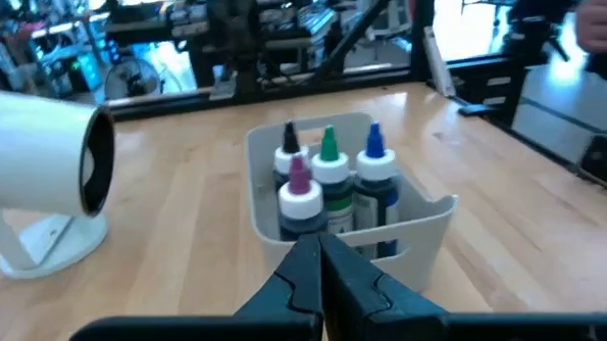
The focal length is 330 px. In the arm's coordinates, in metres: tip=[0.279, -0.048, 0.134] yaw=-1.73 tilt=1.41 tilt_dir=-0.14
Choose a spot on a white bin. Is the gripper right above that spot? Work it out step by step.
White bin: pixel (415, 245)
Spot straight below the gripper: below the image
Offset right in the image ≈ 0.074 m
Offset up in the image ≈ 0.091 m
Image right, in the arm's axes = (cos(yaw), sin(yaw)) = (cos(-1.73), sin(-1.73)) = (-0.159, -0.987)
Image up, in the arm's axes = (-sin(yaw), cos(yaw)) = (0.987, -0.159)
Move = offset right × image right + offset up × image up = 0.074 × (-0.159, -0.987) + 0.091 × (0.987, -0.159) = (0.078, -0.088) m
Target = tip + move = (0.279, -0.048) + (0.078, -0.088) = (0.357, -0.136) m
Length of the move = √(0.078² + (-0.088)²) = 0.118 m
Lined up (within 0.02 m)? 0.118 ≥ 0.02, so no
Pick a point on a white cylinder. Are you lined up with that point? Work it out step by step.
White cylinder: pixel (28, 136)
Spot straight below the gripper: below the image
Offset right in the image ≈ -0.219 m
Offset up in the image ≈ 0.162 m
Image right, in the arm's axes = (cos(yaw), sin(yaw)) = (cos(-1.73), sin(-1.73)) = (-0.159, -0.987)
Image up, in the arm's axes = (-sin(yaw), cos(yaw)) = (0.987, -0.159)
Move = offset right × image right + offset up × image up = -0.219 × (-0.159, -0.987) + 0.162 × (0.987, -0.159) = (0.195, 0.190) m
Target = tip + move = (0.279, -0.048) + (0.195, 0.190) = (0.474, 0.142) m
Length of the move = √(0.195² + 0.190²) = 0.272 m
Lined up (within 0.02 m)? 0.272 ≥ 0.02, so no
